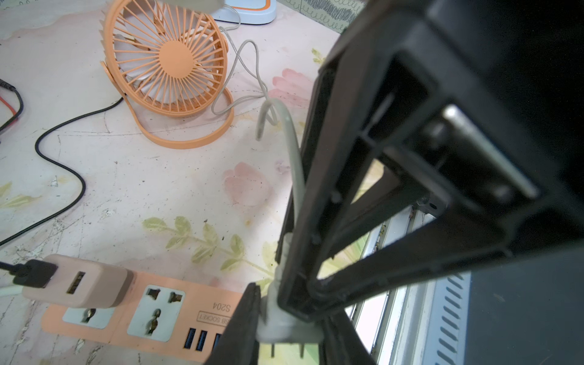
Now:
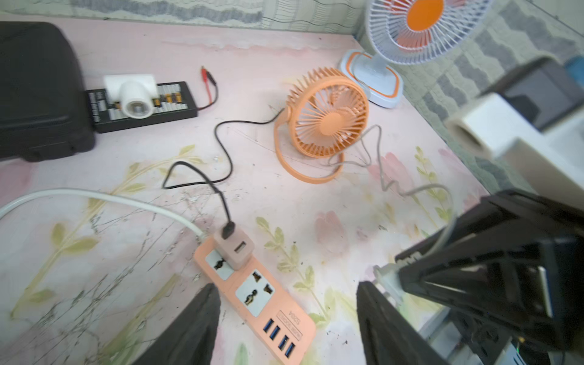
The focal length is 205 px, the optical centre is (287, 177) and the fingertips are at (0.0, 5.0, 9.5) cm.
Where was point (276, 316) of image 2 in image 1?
[196, 320]
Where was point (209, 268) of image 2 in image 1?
[75, 327]
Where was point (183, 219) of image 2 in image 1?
[17, 289]
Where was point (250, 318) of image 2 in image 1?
[160, 347]
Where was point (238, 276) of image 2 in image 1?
[123, 311]
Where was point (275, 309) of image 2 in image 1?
[192, 314]
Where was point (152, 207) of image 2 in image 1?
out of view
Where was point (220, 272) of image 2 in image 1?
[95, 321]
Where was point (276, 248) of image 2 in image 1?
[184, 241]
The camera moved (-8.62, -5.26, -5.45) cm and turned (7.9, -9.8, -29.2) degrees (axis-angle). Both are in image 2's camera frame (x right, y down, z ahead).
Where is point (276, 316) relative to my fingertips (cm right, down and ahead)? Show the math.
Same point in image 1: (196, 320)
Lens distortion: small
Without the rotation = (196, 320) rotated by (-7.9, 9.8, 29.2) degrees = (165, 293)
Shift in x = 165 - 276 = -111 px
Pixels from centre = 165 - 287 = -122 px
Depth = (focal length * move right - pixels from centre * move ahead) / shift = (205 * (-8.62) - (-122) * (-5.45)) / (-111) = (-1767.1 - 664.9) / (-111) = -2432 / (-111) = 21.9 cm
Right of the camera ≈ -1.2 cm
Down from the camera ≈ 13.8 cm
From the fingertips = (right, down, depth) - fingertips = (-1.2, 13.8, 21.9) - (0.0, 5.0, 9.5) = (-1.2, 8.8, 12.4) cm
Is that point where the fingertips would close? no
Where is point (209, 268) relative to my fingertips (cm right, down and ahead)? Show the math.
Same point in image 1: (75, 327)
Lens distortion: small
Without the rotation = (75, 327) rotated by (-7.9, 9.8, 29.2) degrees = (81, 235)
Shift in x = 81 - 209 = -128 px
Pixels from centre = 81 - 287 = -206 px
Depth = (focal length * move right - pixels from centre * move ahead) / shift = (205 * (-8.62) - (-206) * (-5.45)) / (-128) = (-1767.1 - 1122.7) / (-128) = -2889.8 / (-128) = 22.6 cm
Right of the camera ≈ -8.6 cm
Down from the camera ≈ 9.4 cm
From the fingertips = (right, down, depth) - fingertips = (-8.6, 9.4, 22.6) - (0.0, 5.0, 9.5) = (-8.6, 4.4, 13.1) cm
Is that point where the fingertips would close? no
